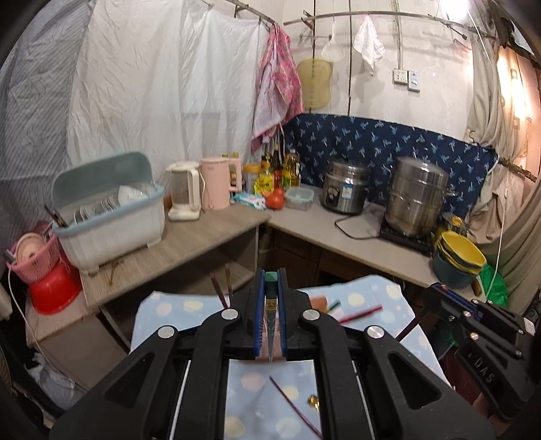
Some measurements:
Which would the camera see as farther away: the red chopstick seen at [360, 313] or the wooden counter seen at [189, 244]?
1) the wooden counter
2) the red chopstick
Answer: 1
Check whether the blue dotted cloth seen at [388, 304] lies at a greater depth than the point at [230, 161].
1) Yes
2) No
Answer: 2
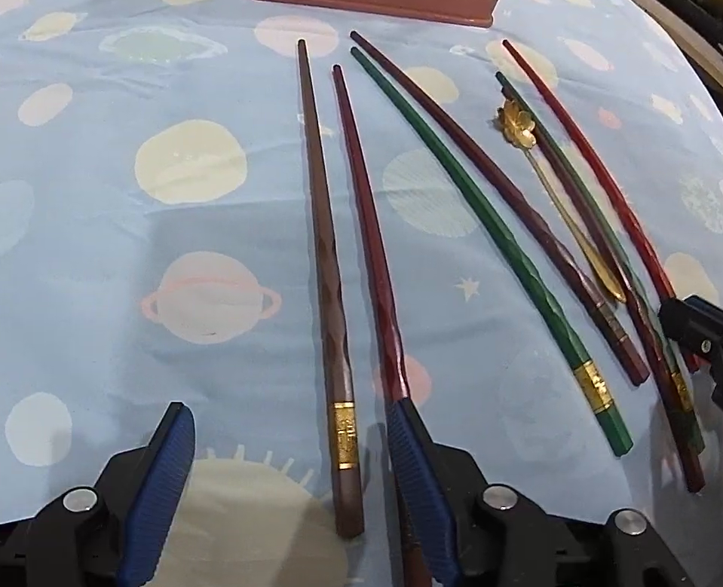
Which would the camera see as farther away: the point at [40, 389] or the brown chopstick seen at [327, 281]?
1) the point at [40, 389]
2) the brown chopstick seen at [327, 281]
Answer: 2
Check whether the point at [109, 529] lies at a greater depth than the dark red chopstick seen at [368, 244].
1) Yes
2) No
Answer: 2
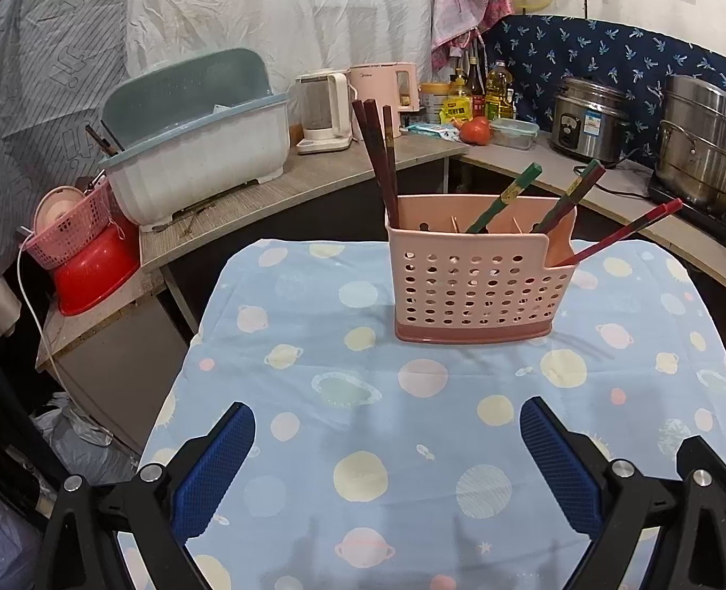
Which would the camera see as farther away: the point at [534, 494] or the point at [440, 383]?
1) the point at [534, 494]
2) the point at [440, 383]
Answer: 2
Check whether the point at [204, 250] lies at a greater depth than the utensil basket seen at [477, 290].
1) No
2) Yes
Answer: 2
